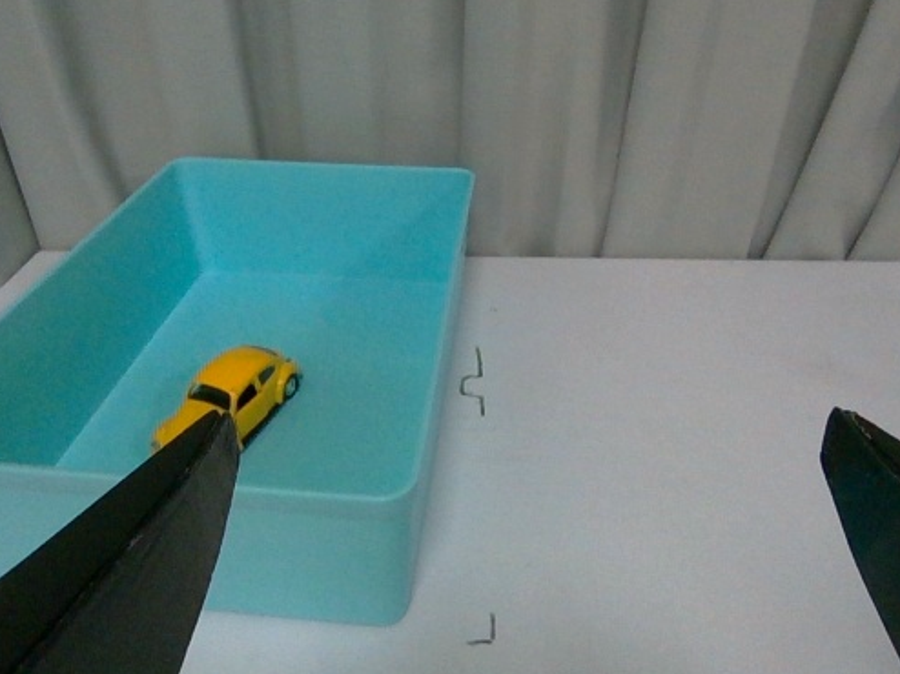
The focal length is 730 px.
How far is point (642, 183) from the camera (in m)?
0.54
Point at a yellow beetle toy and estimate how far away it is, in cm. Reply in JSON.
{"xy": [232, 390], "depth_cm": 40.6}
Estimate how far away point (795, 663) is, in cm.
33.4
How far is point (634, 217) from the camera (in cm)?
56.2
